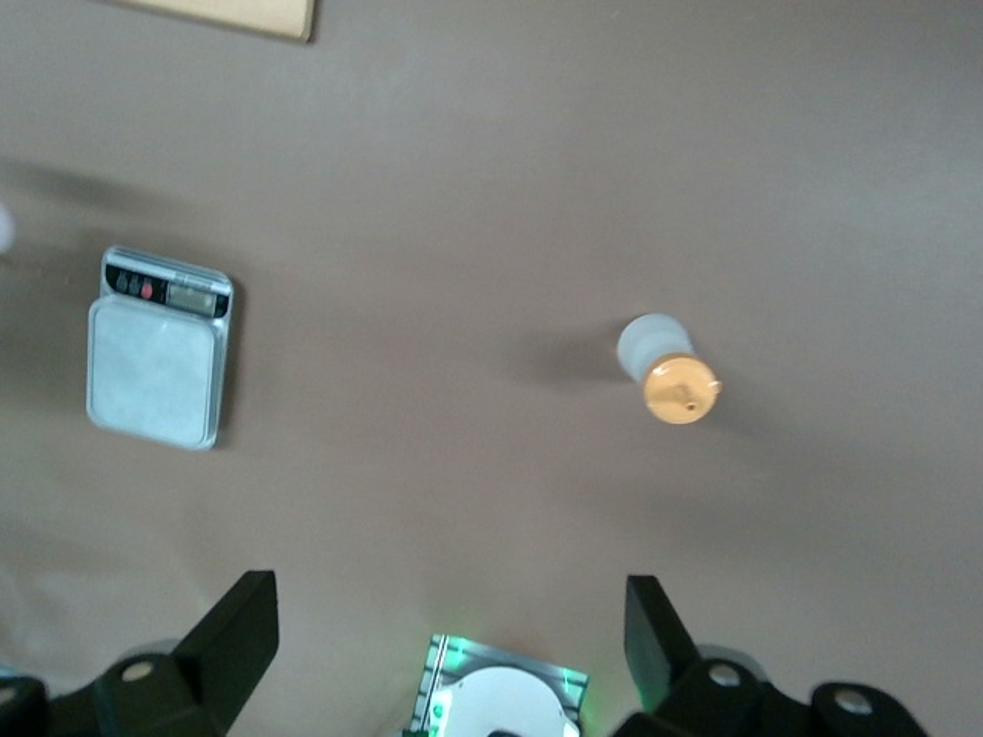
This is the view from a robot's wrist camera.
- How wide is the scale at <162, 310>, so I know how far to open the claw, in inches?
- Around 5.9 in across.
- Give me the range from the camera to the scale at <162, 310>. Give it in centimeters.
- It's about 62.6 cm away.
